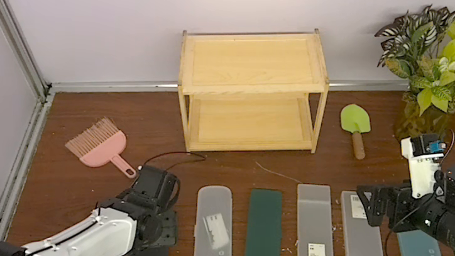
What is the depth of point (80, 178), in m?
1.070
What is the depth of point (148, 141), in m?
1.117
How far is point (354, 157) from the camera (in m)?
1.062
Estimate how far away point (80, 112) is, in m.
1.204
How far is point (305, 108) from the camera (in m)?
1.160
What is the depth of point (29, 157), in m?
1.122
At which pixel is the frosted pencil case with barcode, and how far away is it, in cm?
(314, 201), 98.8 cm
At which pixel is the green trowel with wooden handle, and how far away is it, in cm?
(355, 119), 115.7 cm
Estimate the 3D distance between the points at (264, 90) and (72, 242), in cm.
51.8
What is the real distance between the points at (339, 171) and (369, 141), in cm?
11.2
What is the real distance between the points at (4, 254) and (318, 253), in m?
0.605
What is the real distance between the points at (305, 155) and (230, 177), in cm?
19.2
